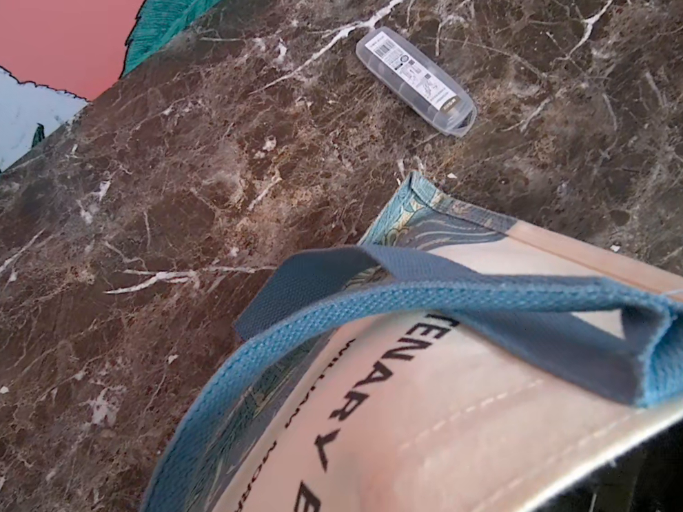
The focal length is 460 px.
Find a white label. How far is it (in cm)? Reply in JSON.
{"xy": [383, 47], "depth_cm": 45.7}
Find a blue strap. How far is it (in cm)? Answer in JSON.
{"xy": [516, 309], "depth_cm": 11.2}
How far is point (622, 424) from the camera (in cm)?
9.5
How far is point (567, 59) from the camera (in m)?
0.475
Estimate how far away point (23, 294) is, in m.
0.405
